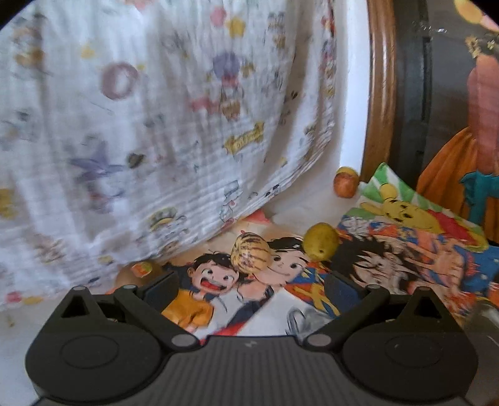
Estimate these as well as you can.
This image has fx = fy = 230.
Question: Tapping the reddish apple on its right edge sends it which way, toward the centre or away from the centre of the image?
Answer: toward the centre

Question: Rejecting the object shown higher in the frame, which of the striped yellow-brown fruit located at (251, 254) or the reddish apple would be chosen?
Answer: the striped yellow-brown fruit

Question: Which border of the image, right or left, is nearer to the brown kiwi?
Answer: left

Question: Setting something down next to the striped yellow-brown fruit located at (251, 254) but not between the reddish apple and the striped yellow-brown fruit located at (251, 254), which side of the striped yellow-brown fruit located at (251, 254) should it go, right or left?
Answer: left

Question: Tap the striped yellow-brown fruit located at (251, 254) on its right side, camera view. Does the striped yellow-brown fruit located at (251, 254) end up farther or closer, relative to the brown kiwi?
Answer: closer

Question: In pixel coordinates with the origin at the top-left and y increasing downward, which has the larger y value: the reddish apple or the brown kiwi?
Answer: the brown kiwi

